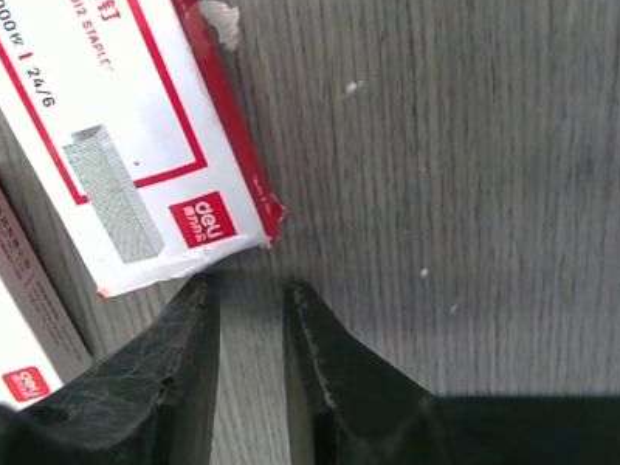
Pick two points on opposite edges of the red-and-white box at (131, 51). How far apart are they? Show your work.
Real span: about 3.8 cm
Edges: (2, 108), (203, 21)
Span in pixels = sqrt((203 - 2)^2 + (108 - 21)^2) = 219 px
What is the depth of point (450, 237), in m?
0.140
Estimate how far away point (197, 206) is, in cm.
12.2
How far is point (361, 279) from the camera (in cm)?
14.7
